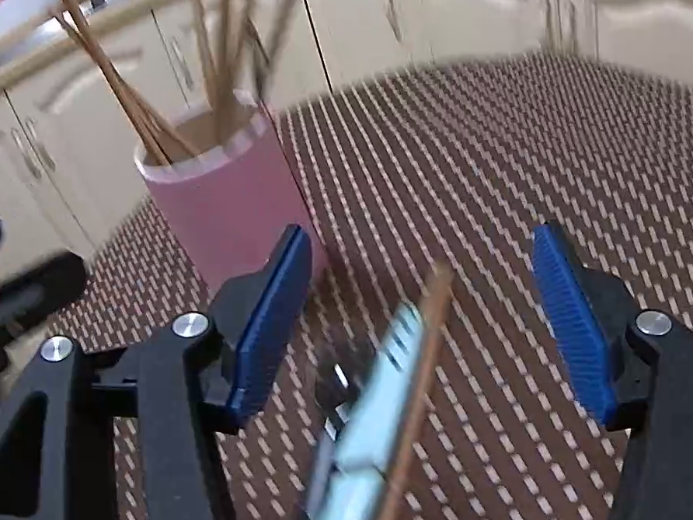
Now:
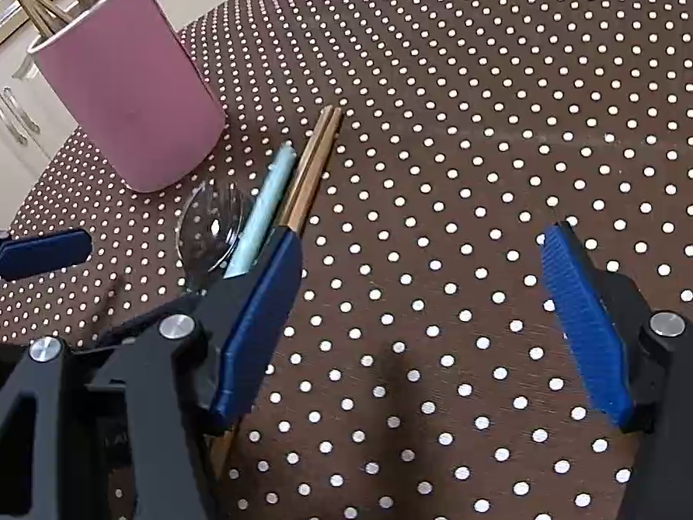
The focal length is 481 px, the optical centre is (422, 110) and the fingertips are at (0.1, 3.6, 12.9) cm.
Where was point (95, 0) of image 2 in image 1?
[225, 134]
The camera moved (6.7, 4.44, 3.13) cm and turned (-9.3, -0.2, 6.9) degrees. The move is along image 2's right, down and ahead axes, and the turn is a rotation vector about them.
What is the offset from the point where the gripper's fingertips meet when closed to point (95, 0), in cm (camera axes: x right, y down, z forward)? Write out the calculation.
Match in image 1: (225, 134)
Lens distortion: too large to triangulate
Estimated depth ≈ 19.2 cm
Right of the camera ≈ -16.1 cm
Down from the camera ≈ -5.4 cm
Offset = (right, down, depth) - fingertips = (-16.1, -5.4, 19.2) - (0.1, 3.6, 12.9) = (-16.2, -9.0, 6.3) cm
Between the fingers? no
